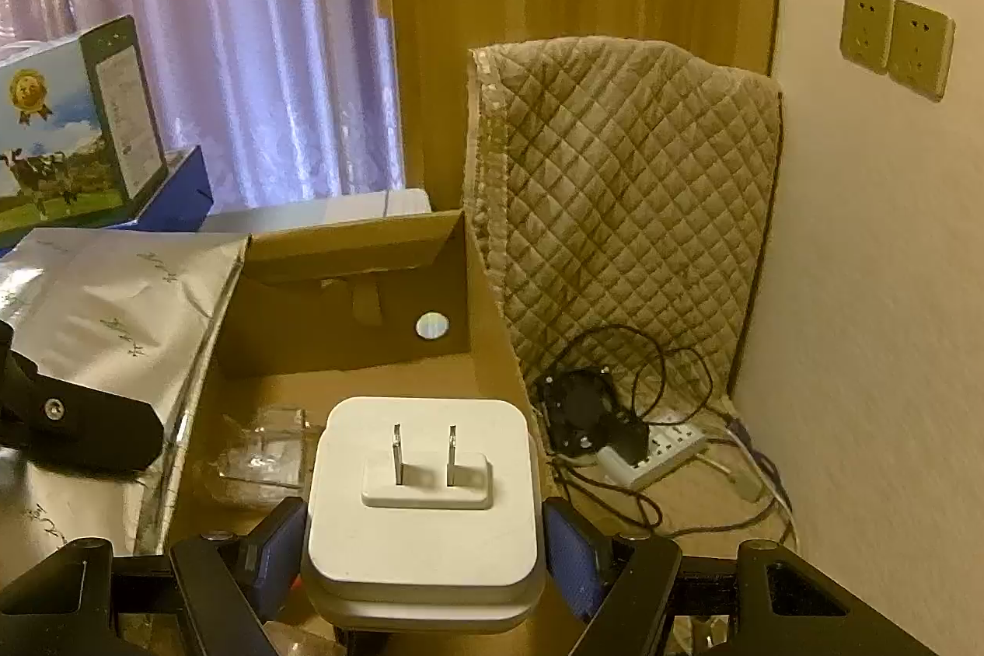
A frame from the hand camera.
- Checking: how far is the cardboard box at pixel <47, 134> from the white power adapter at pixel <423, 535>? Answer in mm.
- roughly 564 mm
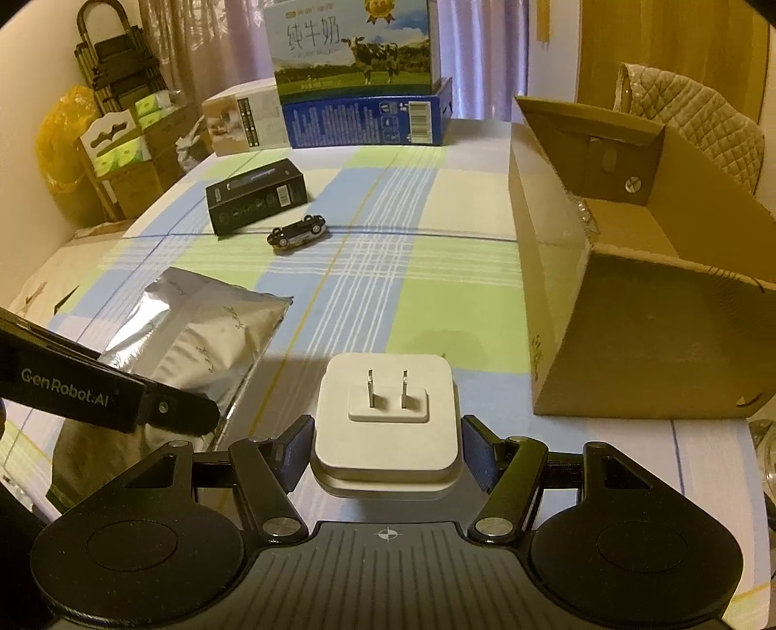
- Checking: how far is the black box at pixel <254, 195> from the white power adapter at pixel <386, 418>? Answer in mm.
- roughly 384 mm
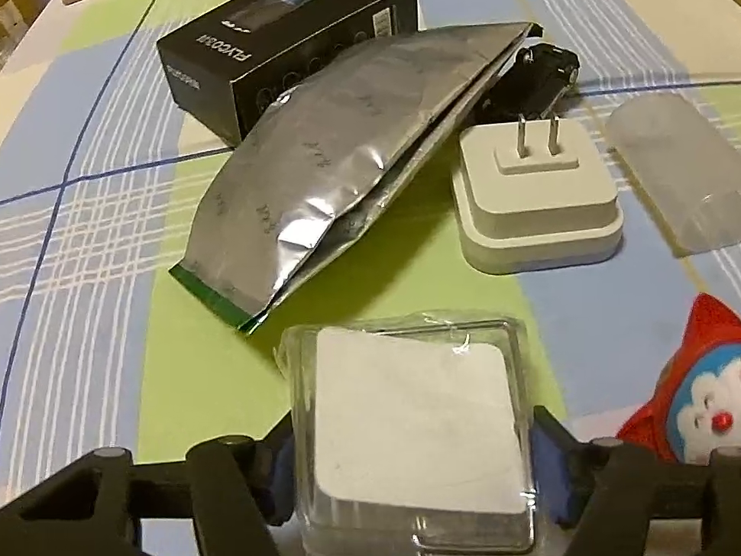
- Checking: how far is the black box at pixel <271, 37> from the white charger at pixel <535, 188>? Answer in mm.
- roughly 152 mm
